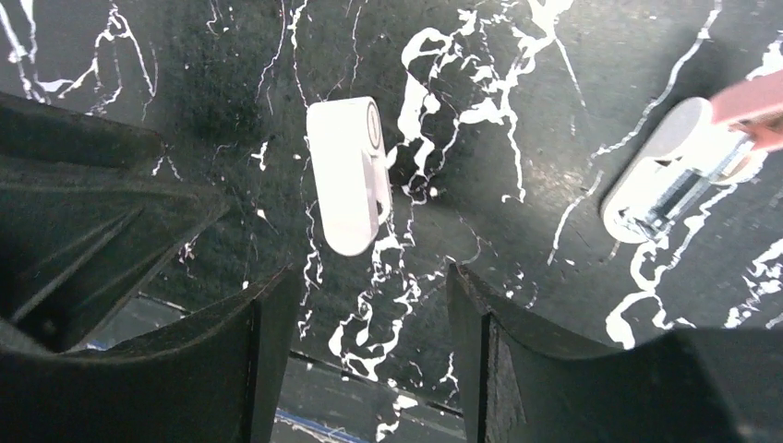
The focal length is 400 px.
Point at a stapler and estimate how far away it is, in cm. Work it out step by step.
Position in the image: (713, 138)
Opposite edges: (669, 112), (718, 185)
Size in the image = √((718 - 669)² + (185 - 112)²) = 88 px
Physical size ≈ 3.5 cm
Distance from the camera = focal length × physical size / size in the image = 400 × 3.5 / 88 = 15.9 cm
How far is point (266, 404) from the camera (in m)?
0.107
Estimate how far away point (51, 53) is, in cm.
20.4
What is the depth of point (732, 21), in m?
0.150
